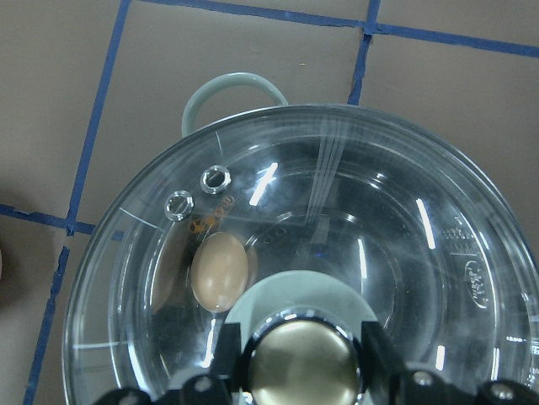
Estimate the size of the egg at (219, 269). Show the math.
Real span ≈ 5.8 cm
Endpoints: (219, 232), (219, 311)
Span in pixels = 311 - 232 = 79 px
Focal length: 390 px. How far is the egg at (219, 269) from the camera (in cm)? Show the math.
Depth = focal length · real span / span in pixels = 390 · 5.8 / 79 = 28.6 cm
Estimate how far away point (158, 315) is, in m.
0.254
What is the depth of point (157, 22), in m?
0.386
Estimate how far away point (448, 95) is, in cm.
34.9
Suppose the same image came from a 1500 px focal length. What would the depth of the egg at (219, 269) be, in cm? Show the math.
Depth = focal length · real span / span in pixels = 1500 · 5.8 / 79 = 110.1 cm
